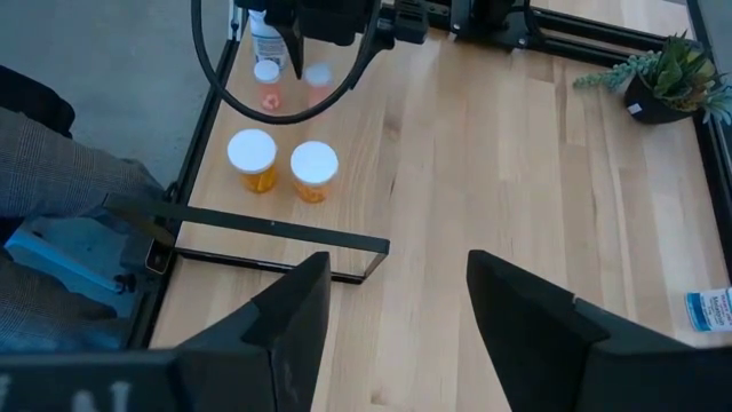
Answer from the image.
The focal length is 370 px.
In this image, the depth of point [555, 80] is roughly 23.2 in.
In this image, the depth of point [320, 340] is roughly 3.6 in.
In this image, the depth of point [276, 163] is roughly 16.7 in.
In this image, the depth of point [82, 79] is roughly 56.7 in.
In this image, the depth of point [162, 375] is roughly 1.3 in.
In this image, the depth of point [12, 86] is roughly 22.2 in.
